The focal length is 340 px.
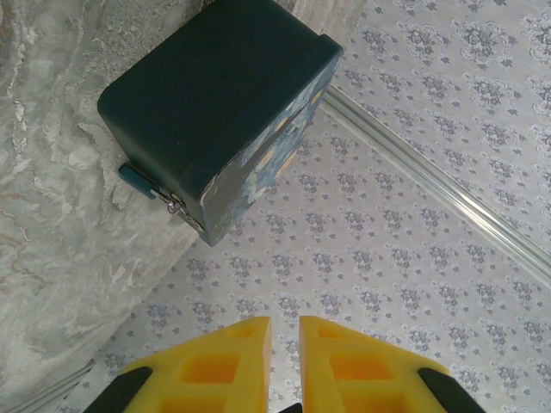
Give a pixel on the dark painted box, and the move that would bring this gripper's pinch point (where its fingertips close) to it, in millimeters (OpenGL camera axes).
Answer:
[216, 95], offset (-34, 93, -82)

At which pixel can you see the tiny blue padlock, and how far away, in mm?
[139, 180], 237 mm

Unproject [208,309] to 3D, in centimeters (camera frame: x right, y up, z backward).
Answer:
(-14.2, -20.5, -67.7)

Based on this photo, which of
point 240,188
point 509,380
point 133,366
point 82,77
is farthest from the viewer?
point 509,380

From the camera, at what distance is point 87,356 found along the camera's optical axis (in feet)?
1.767

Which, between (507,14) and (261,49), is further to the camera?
(507,14)

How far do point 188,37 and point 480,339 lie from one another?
0.813m

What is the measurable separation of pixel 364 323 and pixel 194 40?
65.7 centimetres

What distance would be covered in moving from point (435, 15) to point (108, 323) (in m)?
0.657

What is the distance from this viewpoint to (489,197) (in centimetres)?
70.9

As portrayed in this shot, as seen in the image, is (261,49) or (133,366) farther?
(261,49)

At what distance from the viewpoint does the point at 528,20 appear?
0.403 metres

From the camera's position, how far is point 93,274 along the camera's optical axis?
0.327m

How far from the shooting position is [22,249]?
0.203 meters

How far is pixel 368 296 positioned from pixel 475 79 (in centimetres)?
44.8

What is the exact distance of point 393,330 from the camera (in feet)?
2.312

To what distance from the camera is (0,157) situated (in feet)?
0.477

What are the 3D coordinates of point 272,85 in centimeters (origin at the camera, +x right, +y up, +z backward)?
(-0.4, 6.5, -18.1)

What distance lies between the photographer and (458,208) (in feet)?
2.479
